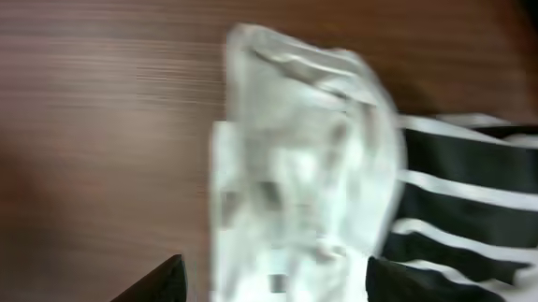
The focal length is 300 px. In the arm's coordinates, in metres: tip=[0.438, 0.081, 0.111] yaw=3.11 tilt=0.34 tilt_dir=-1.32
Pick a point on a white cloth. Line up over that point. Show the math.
White cloth: pixel (305, 179)
Spot straight below the gripper: (300, 194)
Gap right in the image ≈ 0.004 m
Gap up in the image ≈ 0.011 m
Image right, in the arm's axes = (cos(yaw), sin(yaw)) = (cos(3.11), sin(3.11)) = (-1.000, 0.032)
Image up, in the arm's axes = (-sin(yaw), cos(yaw)) = (-0.032, -1.000)
Move = gap right × image right + gap up × image up = 0.004 × (-1.000, 0.032) + 0.011 × (-0.032, -1.000) = (-0.004, -0.011) m
New position = tip + move = (0.438, 0.081) + (-0.004, -0.011) = (0.434, 0.070) m
Length of the move = √((-0.004)² + (-0.011)²) = 0.012 m
Lined up before the move (within 0.02 m)? 0.012 < 0.02, so yes
